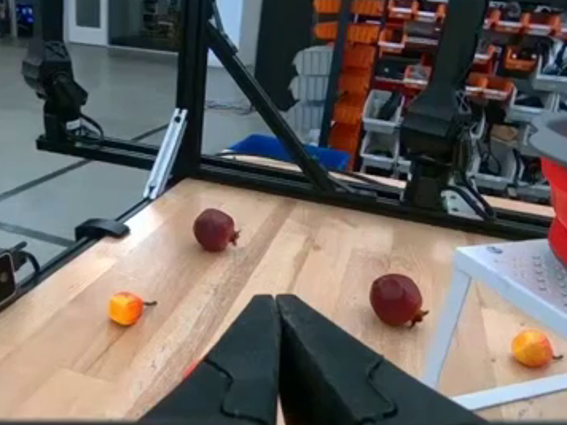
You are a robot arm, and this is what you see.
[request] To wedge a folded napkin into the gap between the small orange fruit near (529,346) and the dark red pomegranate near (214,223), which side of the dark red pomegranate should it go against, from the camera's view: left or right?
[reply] right
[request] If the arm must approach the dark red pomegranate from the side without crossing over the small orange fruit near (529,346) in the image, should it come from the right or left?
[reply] left
